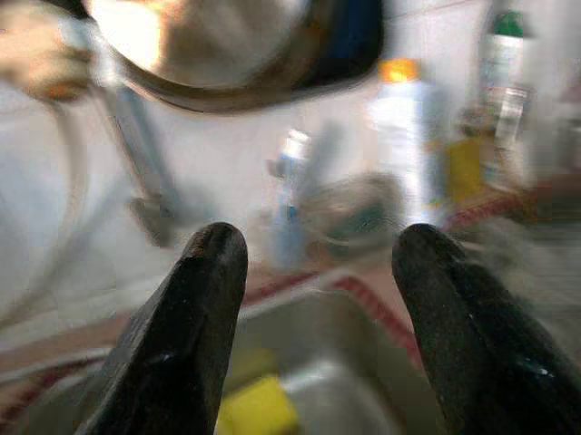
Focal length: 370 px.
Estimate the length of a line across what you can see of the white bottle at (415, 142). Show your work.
Real span ≈ 8.1 cm
Edge pixels: (379, 145), (442, 141)
Apparent span = √((442 - 379)² + (145 - 141)²) = 63 px
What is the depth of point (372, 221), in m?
0.435
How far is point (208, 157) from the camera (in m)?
0.463
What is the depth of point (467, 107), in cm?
54.5
